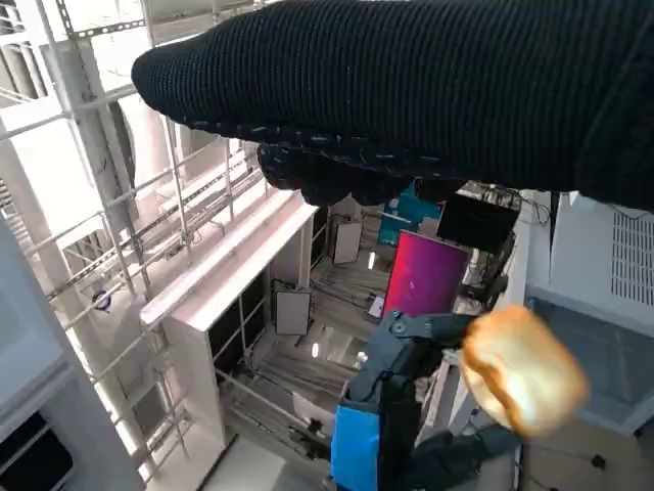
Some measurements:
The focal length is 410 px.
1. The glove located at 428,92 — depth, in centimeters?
9.0
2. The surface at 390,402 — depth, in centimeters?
23.3
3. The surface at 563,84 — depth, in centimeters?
7.8
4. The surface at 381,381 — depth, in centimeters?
23.4
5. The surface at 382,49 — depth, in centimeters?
9.1
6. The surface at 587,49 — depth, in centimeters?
7.5
